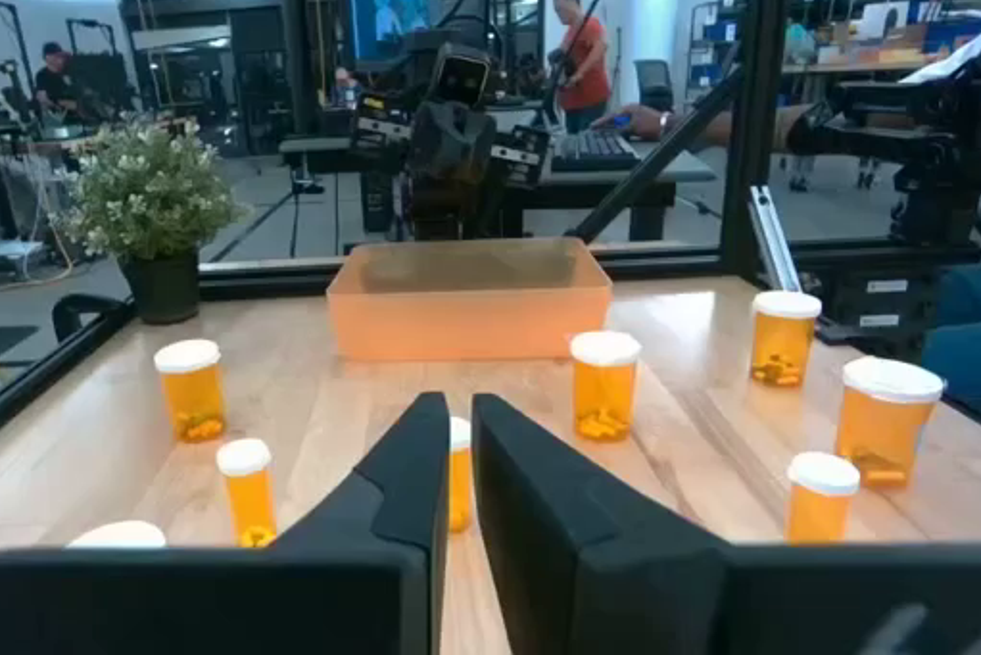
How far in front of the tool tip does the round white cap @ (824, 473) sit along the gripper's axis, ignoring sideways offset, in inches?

5.7 in

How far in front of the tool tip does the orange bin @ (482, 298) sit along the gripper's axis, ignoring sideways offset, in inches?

15.8 in

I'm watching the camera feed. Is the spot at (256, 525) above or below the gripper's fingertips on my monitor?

Below

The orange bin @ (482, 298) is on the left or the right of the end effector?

Right

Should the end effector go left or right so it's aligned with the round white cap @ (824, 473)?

Right

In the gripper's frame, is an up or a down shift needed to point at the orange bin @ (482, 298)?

Down

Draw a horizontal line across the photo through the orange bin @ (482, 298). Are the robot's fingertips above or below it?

Below

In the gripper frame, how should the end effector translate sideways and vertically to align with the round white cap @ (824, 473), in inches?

Right by 7.2 in, then down by 4.3 in

